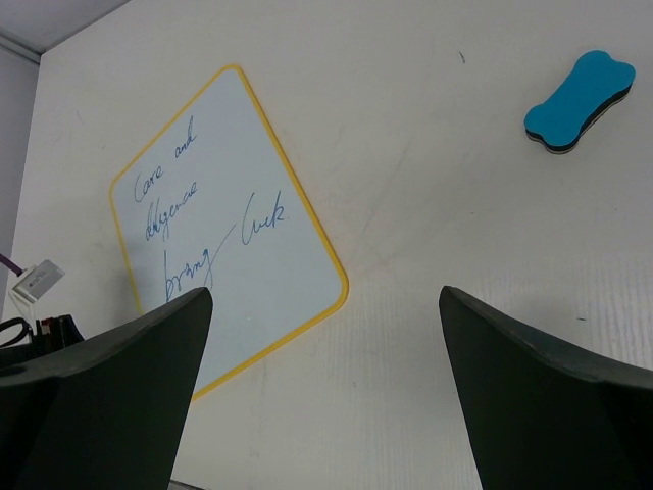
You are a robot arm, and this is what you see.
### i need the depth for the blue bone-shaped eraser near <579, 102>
Roughly 0.285 metres from the viewpoint.

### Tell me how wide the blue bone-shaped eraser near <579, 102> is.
0.037 metres or so.

